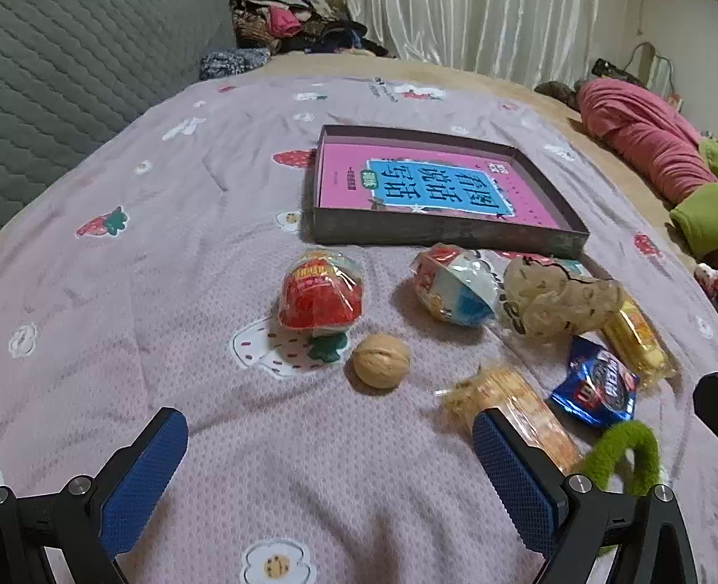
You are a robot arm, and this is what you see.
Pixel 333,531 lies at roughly 138 mm from the camera.
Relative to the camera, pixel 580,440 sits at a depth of 173 mm.
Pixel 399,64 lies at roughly 1223 mm from the camera.
